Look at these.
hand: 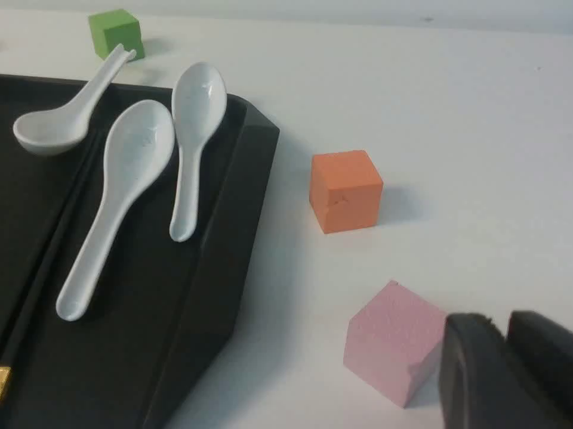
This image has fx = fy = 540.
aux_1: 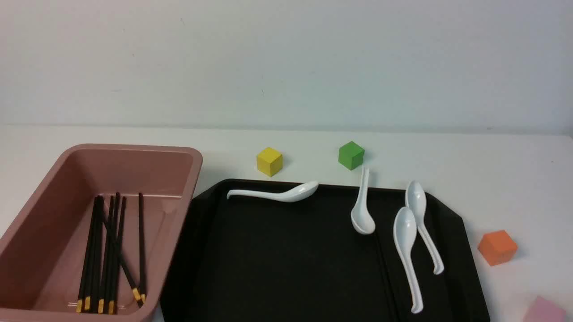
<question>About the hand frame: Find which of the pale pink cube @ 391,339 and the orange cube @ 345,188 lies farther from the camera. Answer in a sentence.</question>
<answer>The farther one is the orange cube.</answer>
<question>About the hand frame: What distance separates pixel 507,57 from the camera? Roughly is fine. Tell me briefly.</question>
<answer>Close to 0.49 m.</answer>
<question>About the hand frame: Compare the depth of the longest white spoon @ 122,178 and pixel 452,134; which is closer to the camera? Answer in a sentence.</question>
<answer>The closer one is the longest white spoon @ 122,178.</answer>
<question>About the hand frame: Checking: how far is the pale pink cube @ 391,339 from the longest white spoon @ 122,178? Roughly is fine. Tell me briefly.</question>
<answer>Best guess: 0.18 m.</answer>
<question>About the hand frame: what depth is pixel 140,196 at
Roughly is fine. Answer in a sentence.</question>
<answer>I'd say 0.32 m.</answer>
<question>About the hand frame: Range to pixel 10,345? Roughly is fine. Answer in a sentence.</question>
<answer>It's about 0.24 m away.</answer>
